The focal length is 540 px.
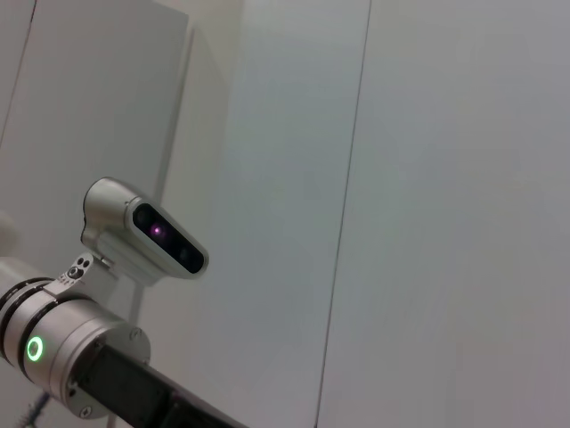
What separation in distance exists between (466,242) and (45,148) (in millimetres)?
899

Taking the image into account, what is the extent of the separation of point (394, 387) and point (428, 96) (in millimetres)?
289

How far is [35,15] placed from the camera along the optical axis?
3.541ft

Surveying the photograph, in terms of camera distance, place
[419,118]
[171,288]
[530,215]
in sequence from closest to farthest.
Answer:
[530,215] → [419,118] → [171,288]

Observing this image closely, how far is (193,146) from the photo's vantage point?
3.407 feet

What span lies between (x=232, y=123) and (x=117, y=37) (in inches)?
16.81

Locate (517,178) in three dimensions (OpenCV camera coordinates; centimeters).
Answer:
(18.8, -3.1, 45.1)

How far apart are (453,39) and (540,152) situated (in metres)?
0.16

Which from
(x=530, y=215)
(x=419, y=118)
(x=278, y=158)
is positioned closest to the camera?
(x=530, y=215)

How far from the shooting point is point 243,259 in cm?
79.8

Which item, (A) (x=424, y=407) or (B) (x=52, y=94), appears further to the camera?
(B) (x=52, y=94)

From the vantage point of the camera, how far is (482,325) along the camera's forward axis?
456 millimetres

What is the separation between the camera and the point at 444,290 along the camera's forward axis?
1.615 feet

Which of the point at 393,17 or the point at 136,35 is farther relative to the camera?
the point at 136,35

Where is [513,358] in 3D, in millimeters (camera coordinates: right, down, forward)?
(176, 113, 430)

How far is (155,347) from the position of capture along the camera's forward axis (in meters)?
1.02

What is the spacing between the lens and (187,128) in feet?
3.56

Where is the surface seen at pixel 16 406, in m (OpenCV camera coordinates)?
(-0.551, 0.382, 1.092)

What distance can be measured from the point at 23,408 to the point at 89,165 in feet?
1.67

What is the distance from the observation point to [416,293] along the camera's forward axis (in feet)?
1.70

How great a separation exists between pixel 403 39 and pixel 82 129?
2.495 feet

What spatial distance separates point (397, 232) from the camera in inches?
21.72

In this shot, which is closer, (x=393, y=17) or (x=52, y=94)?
(x=393, y=17)
